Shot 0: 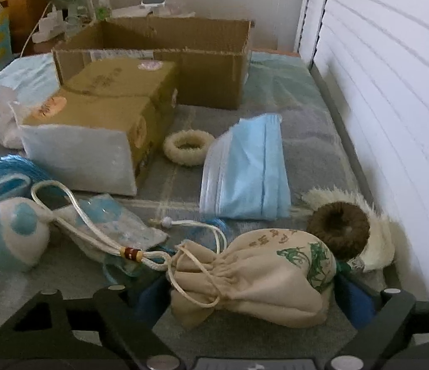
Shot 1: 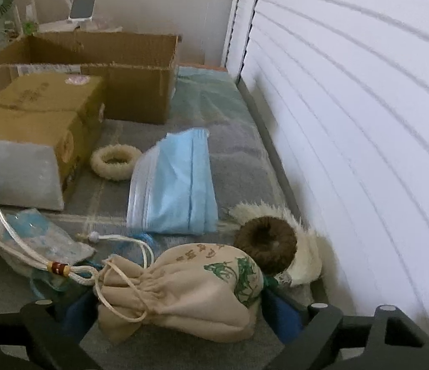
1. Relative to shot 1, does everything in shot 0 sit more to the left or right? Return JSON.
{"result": "right"}
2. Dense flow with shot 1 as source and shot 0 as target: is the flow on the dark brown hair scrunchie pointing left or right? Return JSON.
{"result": "right"}
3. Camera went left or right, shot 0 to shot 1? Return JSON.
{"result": "right"}
